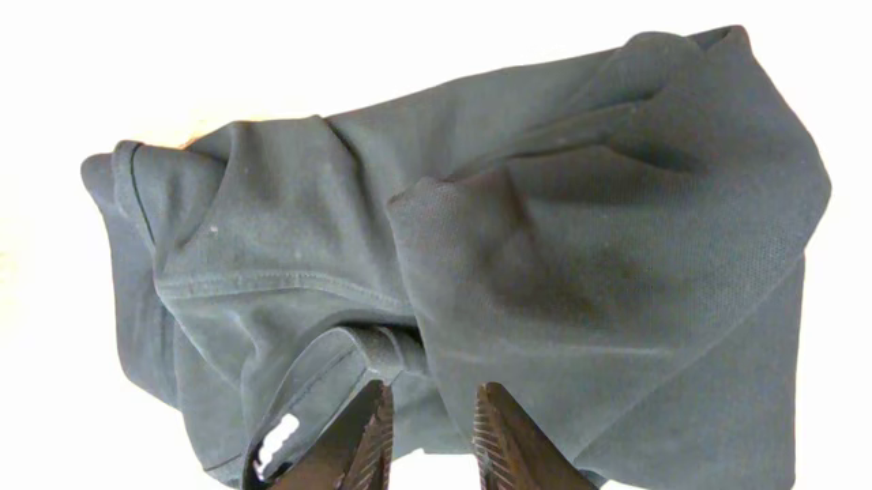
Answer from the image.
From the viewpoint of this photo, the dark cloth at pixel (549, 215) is 14.5cm away.
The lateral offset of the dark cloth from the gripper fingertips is 3.8cm right.
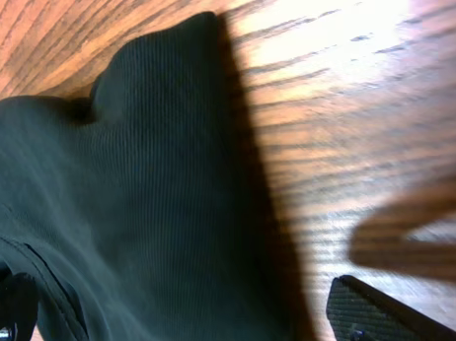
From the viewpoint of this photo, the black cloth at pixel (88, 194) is 11.0cm away.
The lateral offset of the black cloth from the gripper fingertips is 3.2cm left.
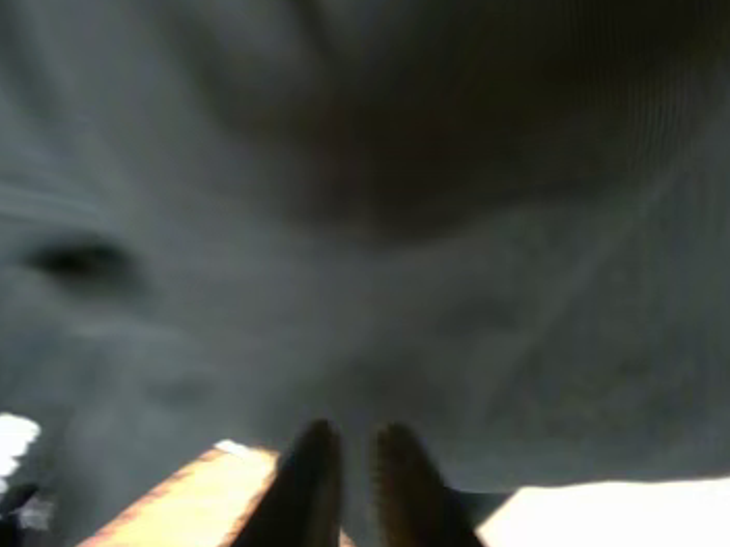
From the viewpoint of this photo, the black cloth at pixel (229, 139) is 14.7cm away.
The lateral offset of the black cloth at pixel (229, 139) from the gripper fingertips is 2.8cm left.
